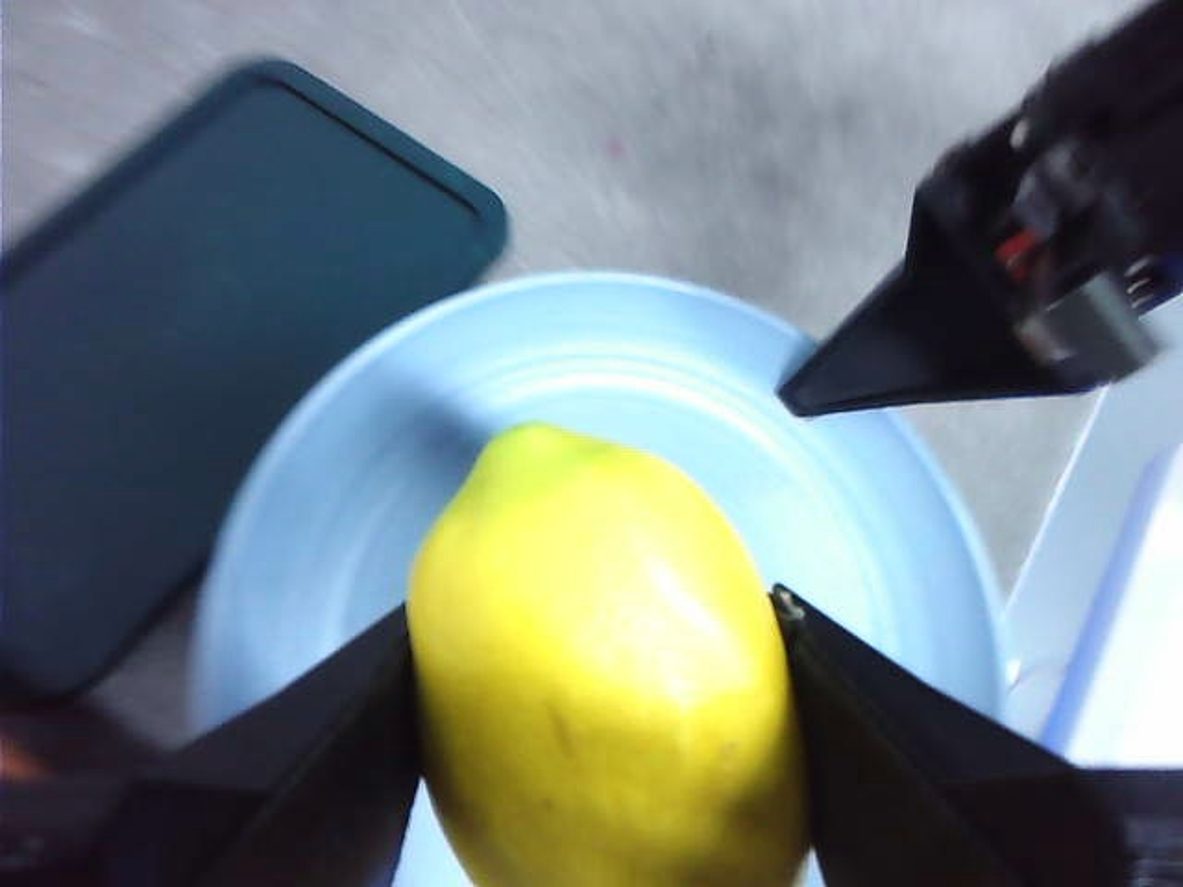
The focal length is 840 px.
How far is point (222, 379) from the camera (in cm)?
34.0
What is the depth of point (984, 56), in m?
0.464
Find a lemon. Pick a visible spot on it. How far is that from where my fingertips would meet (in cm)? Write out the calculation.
Where the fingertips would meet: at (605, 614), depth ≈ 13.3 cm
Lemon: at (599, 675), depth ≈ 9.3 cm
Forward = object depth − fingertip depth = 9.3 − 13.3 = -4.0 cm
Right of the fingertips ≈ -0.1 cm
Down from the fingertips ≈ -0.1 cm
Distance = √(forward² + right² + down²) = √((-4.0)² + (-0.1)² + (-0.1)²) = 4.0 cm
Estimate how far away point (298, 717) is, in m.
0.090
